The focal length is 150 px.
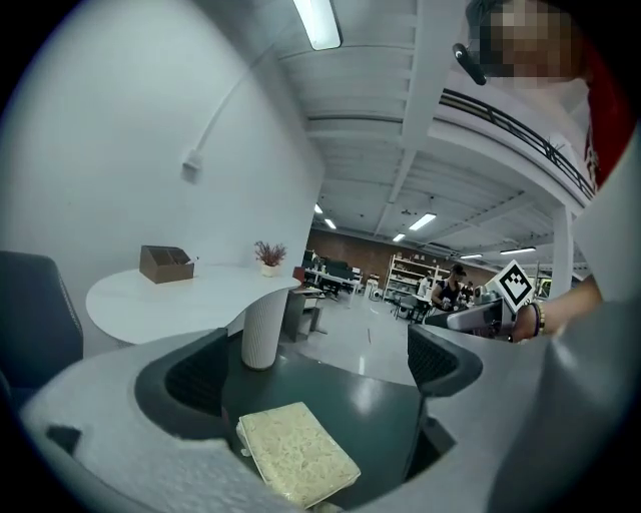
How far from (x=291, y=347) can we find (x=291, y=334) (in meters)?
0.232

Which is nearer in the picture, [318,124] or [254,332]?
[254,332]

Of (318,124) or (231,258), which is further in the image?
(318,124)

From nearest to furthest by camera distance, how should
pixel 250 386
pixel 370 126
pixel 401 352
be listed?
1. pixel 250 386
2. pixel 370 126
3. pixel 401 352

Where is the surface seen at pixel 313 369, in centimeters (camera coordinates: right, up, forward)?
(-5.4, -101.4, 115.3)

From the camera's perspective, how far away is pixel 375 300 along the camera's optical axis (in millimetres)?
5760

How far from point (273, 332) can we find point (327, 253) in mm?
5360

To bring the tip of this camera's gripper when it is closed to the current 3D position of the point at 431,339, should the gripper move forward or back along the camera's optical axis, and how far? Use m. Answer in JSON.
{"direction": "back", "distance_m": 0.029}

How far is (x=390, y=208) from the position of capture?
11.007ft

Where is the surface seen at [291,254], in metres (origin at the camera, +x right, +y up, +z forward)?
(-0.394, 0.006, 2.086)

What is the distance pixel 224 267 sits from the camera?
973 millimetres

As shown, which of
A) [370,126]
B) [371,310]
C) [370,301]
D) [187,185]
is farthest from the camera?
[370,301]

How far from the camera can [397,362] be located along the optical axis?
1826 millimetres

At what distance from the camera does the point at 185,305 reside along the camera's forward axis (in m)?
0.367

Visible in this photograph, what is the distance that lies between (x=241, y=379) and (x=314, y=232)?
19.496 feet

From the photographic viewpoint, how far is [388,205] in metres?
3.142

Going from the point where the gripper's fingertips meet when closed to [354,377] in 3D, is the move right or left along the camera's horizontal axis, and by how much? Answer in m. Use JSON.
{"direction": "right", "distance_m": 0.300}

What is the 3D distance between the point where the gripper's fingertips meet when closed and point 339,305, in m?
4.344

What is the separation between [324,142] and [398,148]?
1059 millimetres

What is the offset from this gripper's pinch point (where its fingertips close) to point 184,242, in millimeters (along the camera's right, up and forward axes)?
(-781, 125, 580)

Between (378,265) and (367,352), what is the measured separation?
419.3 centimetres

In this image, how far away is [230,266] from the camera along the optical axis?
1.054 meters

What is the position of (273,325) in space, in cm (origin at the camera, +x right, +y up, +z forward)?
(-33.4, -50.5, 100.8)

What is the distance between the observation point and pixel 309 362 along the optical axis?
123.9cm

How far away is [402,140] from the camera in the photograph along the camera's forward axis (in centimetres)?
125.0

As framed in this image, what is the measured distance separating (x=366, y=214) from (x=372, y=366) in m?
4.187

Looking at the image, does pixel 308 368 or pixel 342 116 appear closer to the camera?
pixel 308 368
